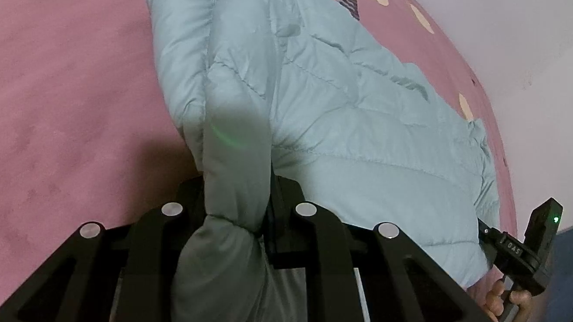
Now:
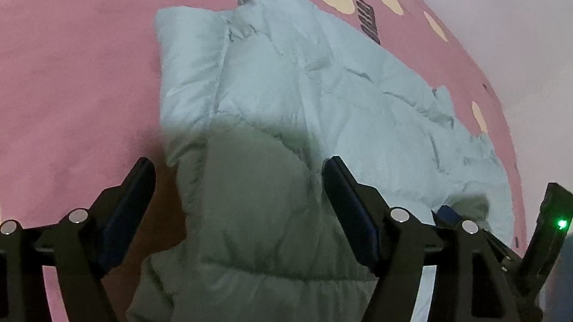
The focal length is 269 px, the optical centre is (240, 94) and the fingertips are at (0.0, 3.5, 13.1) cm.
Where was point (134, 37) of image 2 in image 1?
[113, 10]
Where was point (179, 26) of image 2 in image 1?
out of view
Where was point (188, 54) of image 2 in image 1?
[179, 14]
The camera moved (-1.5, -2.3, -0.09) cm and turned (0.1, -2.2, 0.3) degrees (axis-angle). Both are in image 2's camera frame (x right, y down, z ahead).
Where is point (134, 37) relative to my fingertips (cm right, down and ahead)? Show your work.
Match in image 1: (113, 10)
Lens distortion: too large to triangulate
Depth by eye ≈ 19.6 cm
Right of the camera ≈ -8.4 cm
Down from the camera ≈ -4.5 cm
From the fingertips = (right, down, depth) − fingertips = (-8.4, -4.5, 19.6) − (0.0, 3.5, 13.1) = (-8.4, -8.0, 6.5) cm
Between the fingers? no
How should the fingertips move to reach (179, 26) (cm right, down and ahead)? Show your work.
Match in image 1: out of view, so can't triangulate
Depth by eye ≈ 16.7 cm
Right of the camera ≈ -4.0 cm
Down from the camera ≈ -4.4 cm
From the fingertips = (right, down, depth) − fingertips = (-4.0, -4.4, 16.7) − (0.0, 3.5, 13.1) = (-4.0, -7.9, 3.6) cm
Between the fingers? no
